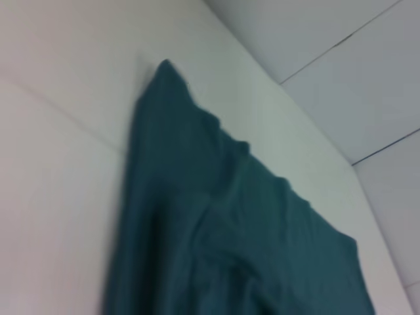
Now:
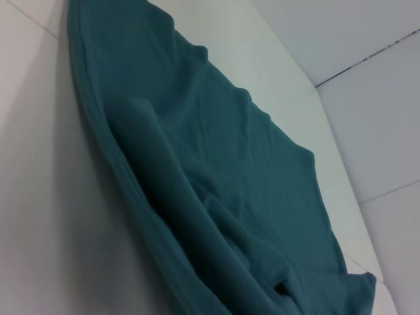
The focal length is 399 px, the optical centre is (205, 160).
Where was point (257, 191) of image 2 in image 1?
[300, 282]
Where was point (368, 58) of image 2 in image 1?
[405, 138]
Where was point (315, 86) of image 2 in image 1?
[351, 165]
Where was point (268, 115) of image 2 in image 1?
[308, 202]
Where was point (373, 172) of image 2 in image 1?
[418, 255]
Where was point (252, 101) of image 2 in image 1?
[292, 189]
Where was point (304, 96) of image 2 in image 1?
[342, 176]
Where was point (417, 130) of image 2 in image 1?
out of view
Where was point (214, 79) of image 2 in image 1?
[255, 170]
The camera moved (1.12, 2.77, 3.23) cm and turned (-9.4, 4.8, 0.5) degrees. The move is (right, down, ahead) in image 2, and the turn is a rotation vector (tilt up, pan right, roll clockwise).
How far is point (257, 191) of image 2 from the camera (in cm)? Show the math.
In image 1: (300, 282)
Lens distortion: small
With the camera's turn undone = (300, 282) rotated by (9.4, -4.8, -0.5) degrees = (263, 211)
Disparity in y = 211 - 191 = 20 px
Pixels from centre = 211 - 160 = 51 px
Depth = (focal length * move down - pixels from centre * move ahead) / disparity = (399 * 2.77 - 51 * 3.23) / 20 = (1105.23 - 164.73) / 20 = 940.5 / 20 = 47.0 cm
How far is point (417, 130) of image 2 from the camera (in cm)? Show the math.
In image 1: out of view, so can't triangulate
Depth ≈ 94.6 cm
